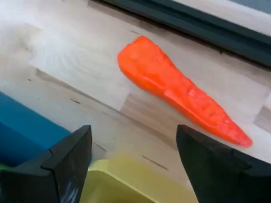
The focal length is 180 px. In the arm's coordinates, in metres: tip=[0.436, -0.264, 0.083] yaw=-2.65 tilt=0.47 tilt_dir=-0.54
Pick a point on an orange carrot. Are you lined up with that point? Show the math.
Orange carrot: at (177, 89)
Going straight down, the gripper lands at: (146, 123)
Offset right in the picture ≈ 0.029 m
Offset up in the picture ≈ 0.031 m
Picture right, in the arm's axes = (cos(yaw), sin(yaw)) = (cos(-2.65), sin(-2.65)) = (-0.882, -0.472)
Picture up, in the arm's axes = (-sin(yaw), cos(yaw)) = (0.472, -0.882)
Move = offset right · picture right + offset up · picture up = 0.029 · (-0.882, -0.472) + 0.031 · (0.472, -0.882) = (-0.011, -0.041) m
New position = tip + move = (0.436, -0.264) + (-0.011, -0.041) = (0.425, -0.305) m
Distance to move = √((-0.011)² + (-0.041)²) = 0.042 m
Lined up (within 0.02 m)? 0.042 ≥ 0.02, so no
